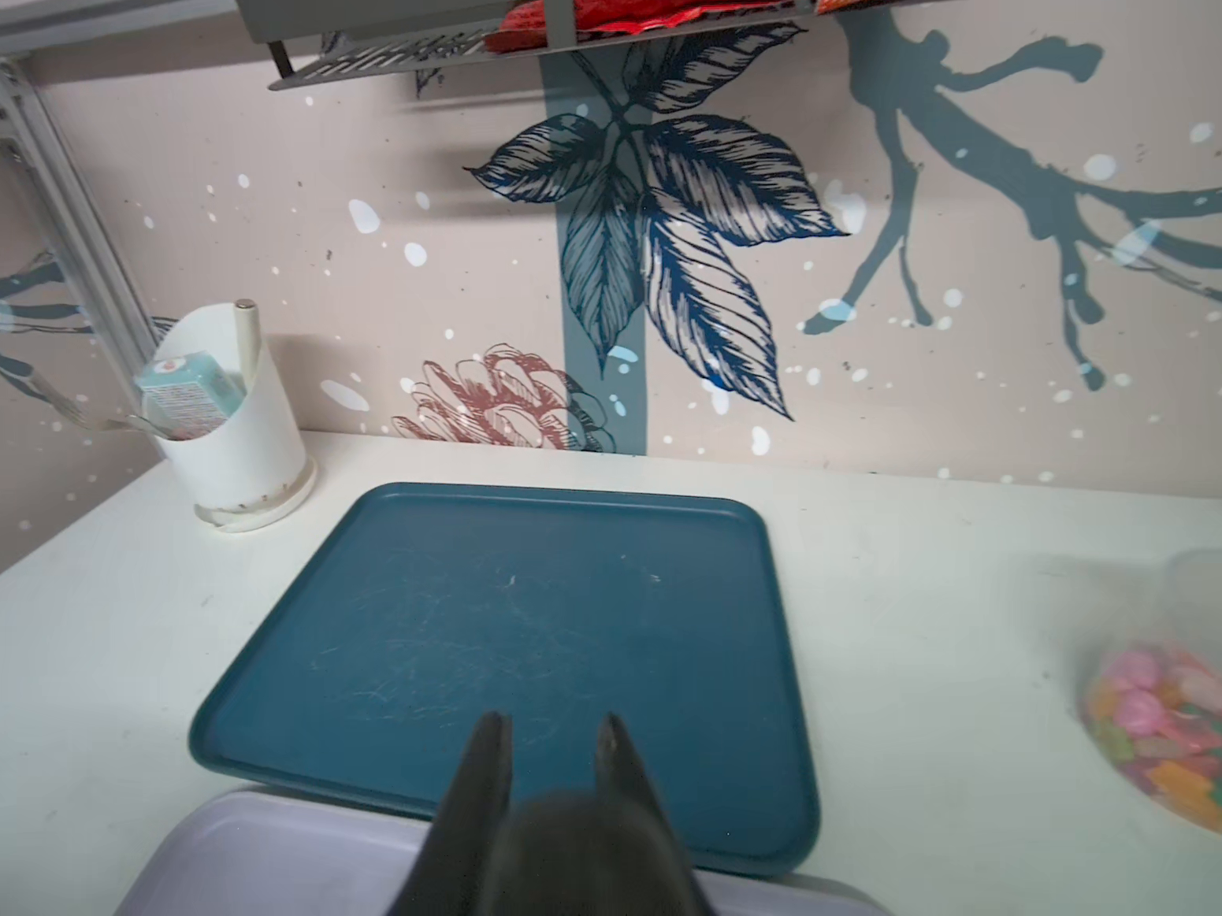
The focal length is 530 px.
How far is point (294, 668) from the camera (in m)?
0.377
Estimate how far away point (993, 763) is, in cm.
29.0
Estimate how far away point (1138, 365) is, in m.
0.428
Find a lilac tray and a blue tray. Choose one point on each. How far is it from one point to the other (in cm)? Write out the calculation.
Lilac tray: pixel (259, 854), depth ≈ 28.5 cm
Blue tray: pixel (548, 606), depth ≈ 40.1 cm
Offset in the image plane ≈ 18.0 cm
Depth offset = 40.1 − 28.5 = 11.6 cm
Straight-line distance = √(offset in the image plane² + depth offset²) = √(18.0² + 11.6²) = 21.4 cm
